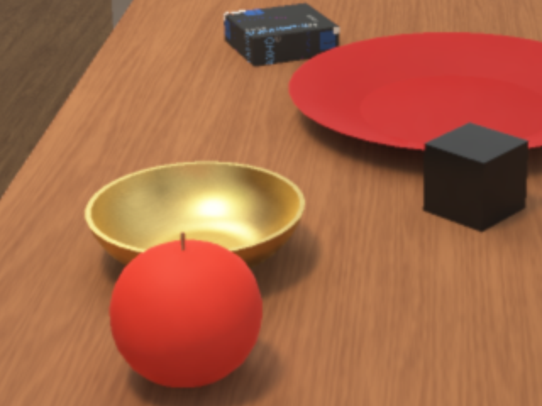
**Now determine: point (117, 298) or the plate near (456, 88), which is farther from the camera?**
the plate near (456, 88)

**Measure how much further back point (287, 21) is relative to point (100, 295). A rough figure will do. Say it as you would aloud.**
thirty-nine centimetres

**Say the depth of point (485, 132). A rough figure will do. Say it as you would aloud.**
ninety-six centimetres

